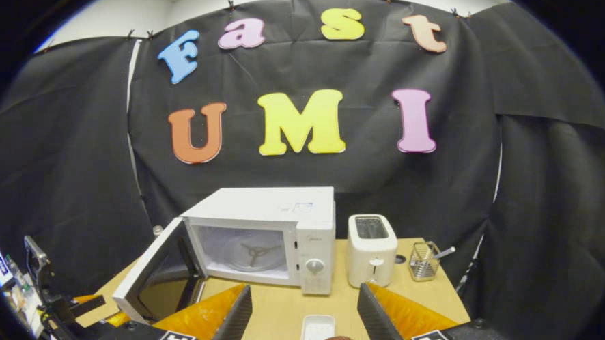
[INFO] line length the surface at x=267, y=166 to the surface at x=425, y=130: 28.0 inches
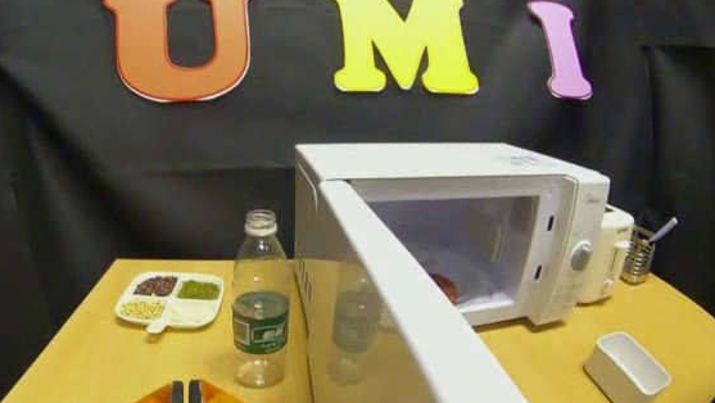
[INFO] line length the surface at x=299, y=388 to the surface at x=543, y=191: 15.3 inches
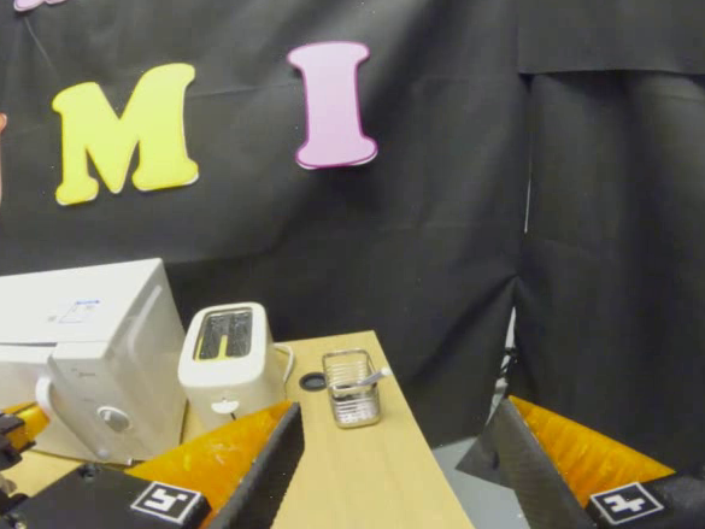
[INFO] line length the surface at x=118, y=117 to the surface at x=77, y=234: 12.3 inches
